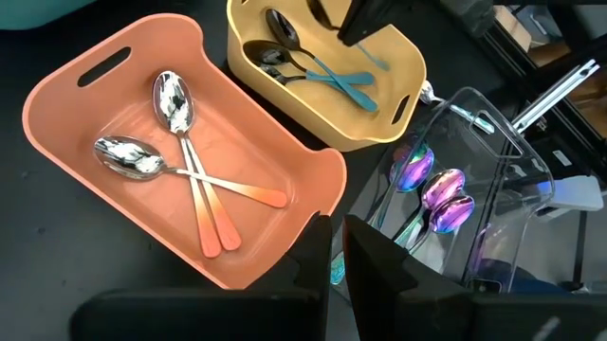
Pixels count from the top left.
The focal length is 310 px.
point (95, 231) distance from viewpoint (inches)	9.8
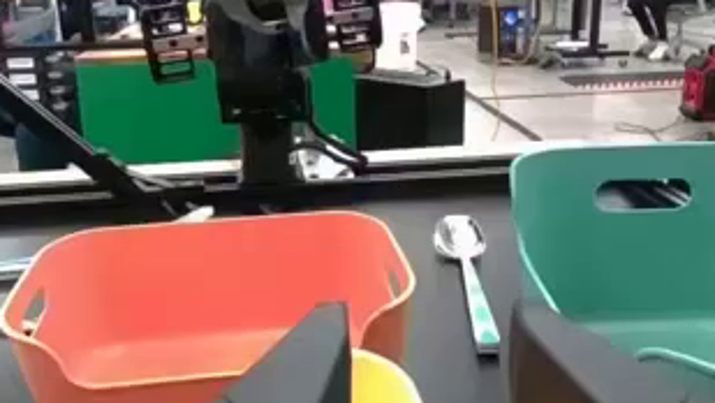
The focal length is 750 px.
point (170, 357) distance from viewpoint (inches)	18.2
